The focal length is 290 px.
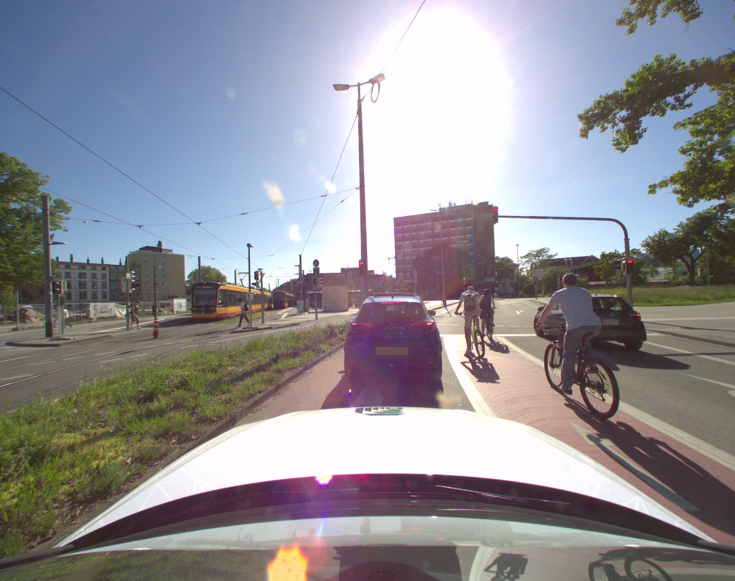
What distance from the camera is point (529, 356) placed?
23.3 ft

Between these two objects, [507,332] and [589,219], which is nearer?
[507,332]

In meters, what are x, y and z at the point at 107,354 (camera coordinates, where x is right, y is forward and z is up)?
(-8.52, 9.82, -2.07)

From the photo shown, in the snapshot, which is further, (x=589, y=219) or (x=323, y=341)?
(x=589, y=219)

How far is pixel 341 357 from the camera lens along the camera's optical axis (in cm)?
744

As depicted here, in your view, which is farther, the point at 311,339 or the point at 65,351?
the point at 65,351

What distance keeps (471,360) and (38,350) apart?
15.8 metres

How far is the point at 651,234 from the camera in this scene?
44095mm

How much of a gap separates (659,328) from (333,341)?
498 inches

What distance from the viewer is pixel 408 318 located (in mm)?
5078

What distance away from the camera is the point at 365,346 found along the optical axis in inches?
200

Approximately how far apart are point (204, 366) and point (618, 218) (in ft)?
62.6

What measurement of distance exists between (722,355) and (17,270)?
56181 millimetres

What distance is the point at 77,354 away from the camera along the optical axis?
10.0 meters

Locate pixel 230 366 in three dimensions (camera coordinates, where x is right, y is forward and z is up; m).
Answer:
(-2.85, 6.14, -1.55)

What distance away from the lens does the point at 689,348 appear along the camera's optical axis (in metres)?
7.55

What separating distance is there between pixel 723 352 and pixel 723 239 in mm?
8819

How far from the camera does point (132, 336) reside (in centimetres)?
1561

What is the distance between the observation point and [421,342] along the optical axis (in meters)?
4.97

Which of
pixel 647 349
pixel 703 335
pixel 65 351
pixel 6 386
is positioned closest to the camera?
pixel 6 386

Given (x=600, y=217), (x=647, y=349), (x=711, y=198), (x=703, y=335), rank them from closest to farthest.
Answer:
(x=647, y=349)
(x=703, y=335)
(x=711, y=198)
(x=600, y=217)

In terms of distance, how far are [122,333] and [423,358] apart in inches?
755

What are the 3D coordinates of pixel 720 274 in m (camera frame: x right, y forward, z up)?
(84.11, 68.04, 3.64)
